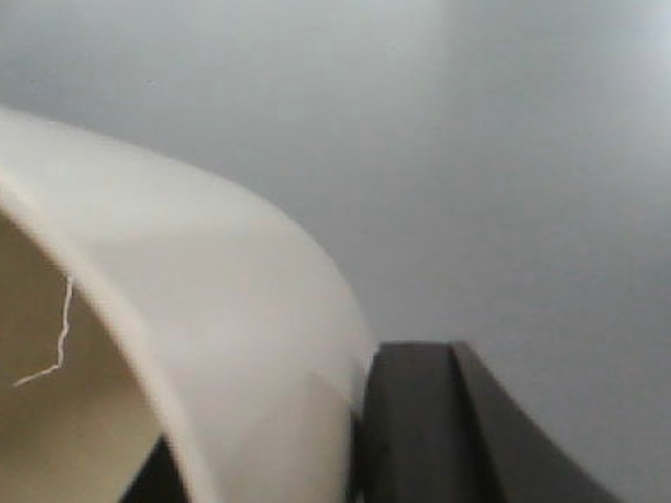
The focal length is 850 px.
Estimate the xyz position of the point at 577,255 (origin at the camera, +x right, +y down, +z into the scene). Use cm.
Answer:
(40.1, 0.6, 140.6)

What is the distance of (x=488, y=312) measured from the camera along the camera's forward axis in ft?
4.46

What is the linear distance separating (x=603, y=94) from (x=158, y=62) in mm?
1011

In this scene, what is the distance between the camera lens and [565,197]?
1.49 m

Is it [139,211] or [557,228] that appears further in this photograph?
[557,228]

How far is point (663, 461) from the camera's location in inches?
45.97

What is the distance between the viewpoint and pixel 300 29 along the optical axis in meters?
1.96

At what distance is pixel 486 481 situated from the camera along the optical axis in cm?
8.9

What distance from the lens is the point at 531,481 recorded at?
8.6cm

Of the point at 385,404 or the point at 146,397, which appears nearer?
the point at 385,404

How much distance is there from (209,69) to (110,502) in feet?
6.03

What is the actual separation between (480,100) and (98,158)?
165.4 centimetres

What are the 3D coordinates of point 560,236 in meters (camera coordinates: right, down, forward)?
(0.382, -0.026, 1.438)

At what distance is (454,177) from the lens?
1.57m

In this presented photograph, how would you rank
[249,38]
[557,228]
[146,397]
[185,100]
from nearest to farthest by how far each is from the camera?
[146,397] → [557,228] → [185,100] → [249,38]

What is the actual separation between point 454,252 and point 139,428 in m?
1.31

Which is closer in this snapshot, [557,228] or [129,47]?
[557,228]

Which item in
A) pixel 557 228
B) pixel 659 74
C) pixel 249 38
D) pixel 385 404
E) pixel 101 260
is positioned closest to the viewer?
pixel 101 260

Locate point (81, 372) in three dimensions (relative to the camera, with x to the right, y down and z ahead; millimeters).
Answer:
(-48, 23, 164)

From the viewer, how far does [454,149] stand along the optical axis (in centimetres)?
161.5

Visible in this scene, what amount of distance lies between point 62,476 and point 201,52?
1.90 meters

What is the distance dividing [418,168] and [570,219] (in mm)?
302

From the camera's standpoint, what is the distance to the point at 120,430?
0.16m
